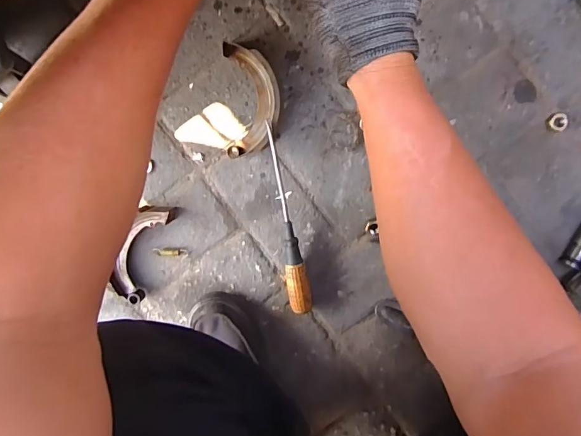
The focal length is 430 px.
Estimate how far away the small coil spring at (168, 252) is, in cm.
59.7
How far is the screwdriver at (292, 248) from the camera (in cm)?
56.1
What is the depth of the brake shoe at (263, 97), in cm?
54.8
